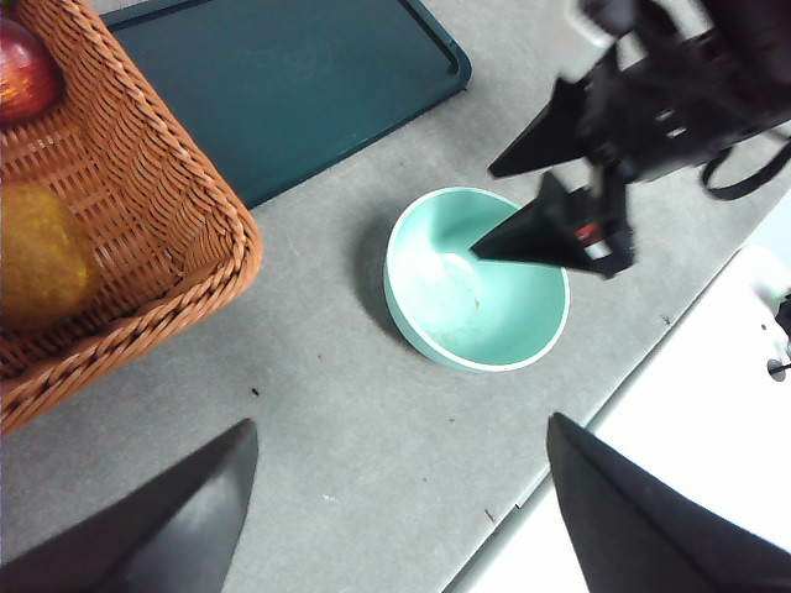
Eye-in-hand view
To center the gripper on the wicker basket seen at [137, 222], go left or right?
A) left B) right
A) left
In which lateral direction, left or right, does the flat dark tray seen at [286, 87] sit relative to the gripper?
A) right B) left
B) left
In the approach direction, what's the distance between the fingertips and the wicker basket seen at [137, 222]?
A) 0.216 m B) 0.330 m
A) 0.216 m
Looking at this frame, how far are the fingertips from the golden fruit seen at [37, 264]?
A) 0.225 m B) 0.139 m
A) 0.225 m
